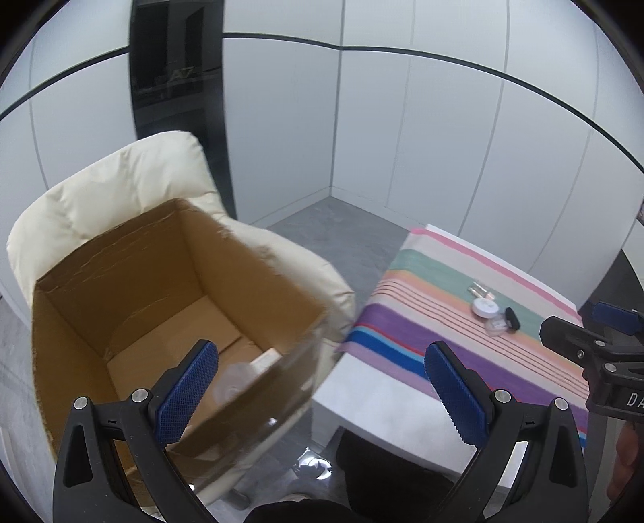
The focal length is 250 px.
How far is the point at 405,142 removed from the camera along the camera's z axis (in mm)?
1122

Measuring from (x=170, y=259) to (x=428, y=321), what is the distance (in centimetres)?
45.1

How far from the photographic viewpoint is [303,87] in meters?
0.998

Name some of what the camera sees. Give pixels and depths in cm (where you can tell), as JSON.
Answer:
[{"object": "striped cloth", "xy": [463, 322], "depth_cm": 38.8}, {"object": "white round jar", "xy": [485, 308], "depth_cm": 37.8}, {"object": "black oval puff", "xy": [512, 318], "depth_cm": 36.2}, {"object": "open cardboard box", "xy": [133, 282], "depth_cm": 31.8}, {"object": "cream armchair", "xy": [109, 189]}, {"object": "pale box", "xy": [268, 358]}]

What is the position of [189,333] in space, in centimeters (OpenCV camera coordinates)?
(-23.3, 11.0, 38.8)

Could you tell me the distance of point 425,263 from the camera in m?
0.499

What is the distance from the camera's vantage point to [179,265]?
379 mm

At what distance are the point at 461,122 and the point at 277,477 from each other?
5.080 feet

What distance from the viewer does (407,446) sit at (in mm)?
244

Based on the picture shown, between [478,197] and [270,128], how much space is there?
1.070m

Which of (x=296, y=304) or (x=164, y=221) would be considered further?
(x=164, y=221)

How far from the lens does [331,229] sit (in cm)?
137.9

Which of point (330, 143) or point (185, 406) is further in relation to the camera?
point (330, 143)

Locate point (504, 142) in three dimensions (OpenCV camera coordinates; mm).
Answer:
(835, -583, 766)

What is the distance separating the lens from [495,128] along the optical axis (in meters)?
0.760

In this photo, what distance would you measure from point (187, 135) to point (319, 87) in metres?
0.982

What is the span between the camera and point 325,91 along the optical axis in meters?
1.113
